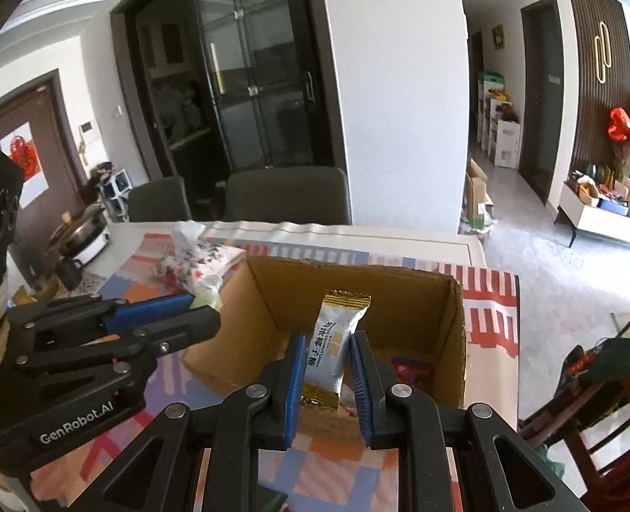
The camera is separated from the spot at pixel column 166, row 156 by 1.79 metres.
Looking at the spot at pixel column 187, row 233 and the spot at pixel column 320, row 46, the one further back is the spot at pixel column 320, row 46.
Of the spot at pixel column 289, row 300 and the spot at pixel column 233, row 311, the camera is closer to the spot at pixel column 233, row 311.
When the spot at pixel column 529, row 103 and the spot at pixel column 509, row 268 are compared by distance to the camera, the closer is the spot at pixel column 509, row 268.
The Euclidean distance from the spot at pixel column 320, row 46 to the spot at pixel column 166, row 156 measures 1.46 metres.
